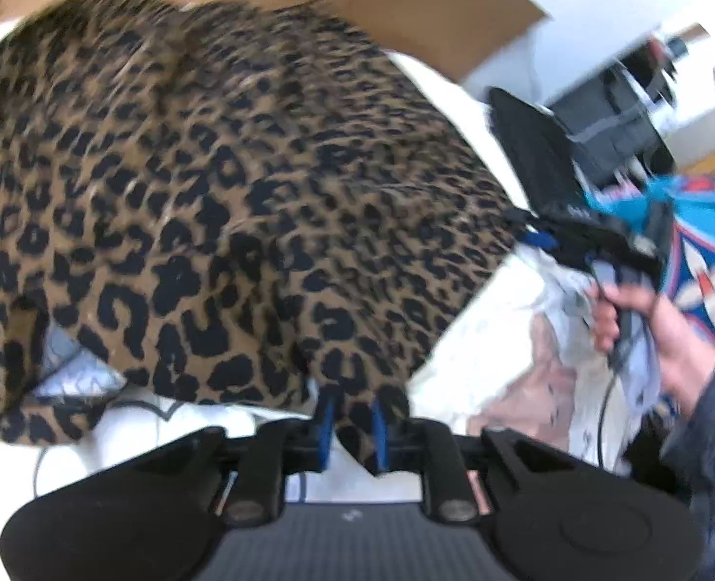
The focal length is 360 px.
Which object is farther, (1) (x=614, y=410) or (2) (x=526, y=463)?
(1) (x=614, y=410)

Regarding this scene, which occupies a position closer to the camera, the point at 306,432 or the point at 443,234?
the point at 306,432

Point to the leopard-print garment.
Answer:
[219,209]

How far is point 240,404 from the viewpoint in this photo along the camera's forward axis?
17.3 cm

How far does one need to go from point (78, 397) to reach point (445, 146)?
1.312 feet

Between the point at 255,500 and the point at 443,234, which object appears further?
the point at 443,234

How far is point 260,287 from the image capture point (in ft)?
0.626

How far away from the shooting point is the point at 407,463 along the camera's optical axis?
0.091 metres

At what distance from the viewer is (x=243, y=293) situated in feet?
0.600

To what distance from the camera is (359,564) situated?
0.142 ft

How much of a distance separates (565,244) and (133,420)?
15.57 inches

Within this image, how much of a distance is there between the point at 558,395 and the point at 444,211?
24.3cm

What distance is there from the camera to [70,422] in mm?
119

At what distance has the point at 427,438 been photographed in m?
0.088

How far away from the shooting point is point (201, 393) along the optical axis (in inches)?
6.17

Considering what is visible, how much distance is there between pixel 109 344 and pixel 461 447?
14.8 centimetres

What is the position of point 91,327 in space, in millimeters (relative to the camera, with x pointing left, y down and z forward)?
(120, 14, 131)

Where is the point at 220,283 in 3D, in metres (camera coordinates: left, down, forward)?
(0.069, -0.004, 0.174)
